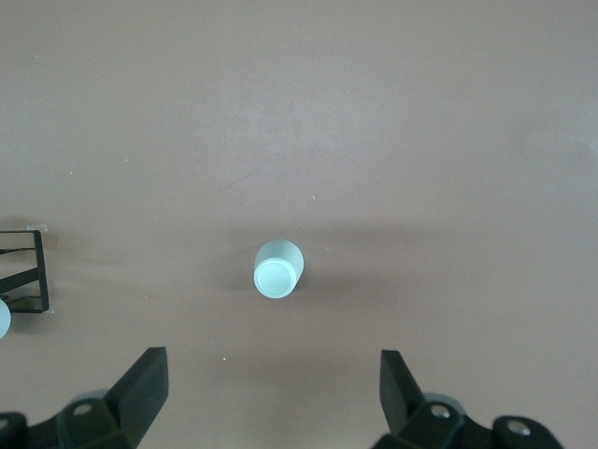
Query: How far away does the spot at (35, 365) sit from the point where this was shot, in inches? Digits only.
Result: 23.3
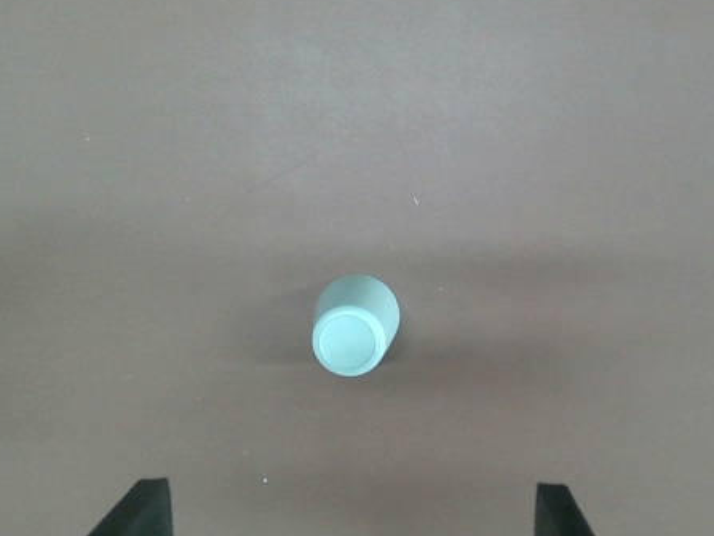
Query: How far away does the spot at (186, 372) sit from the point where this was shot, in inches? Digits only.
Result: 22.7
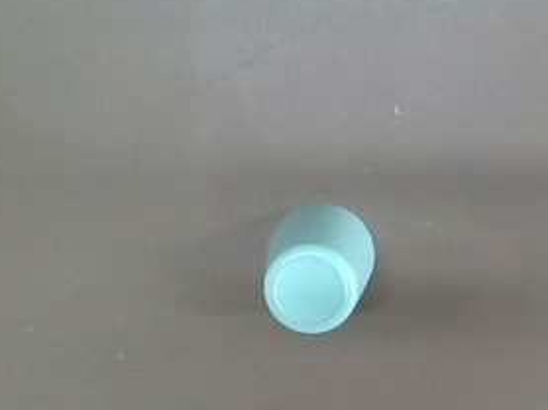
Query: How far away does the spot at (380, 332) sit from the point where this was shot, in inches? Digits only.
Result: 21.3
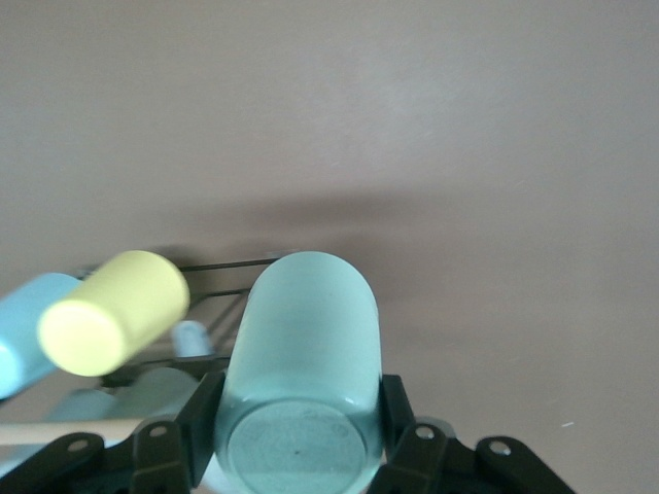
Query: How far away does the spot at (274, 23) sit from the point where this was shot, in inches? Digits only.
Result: 13.8
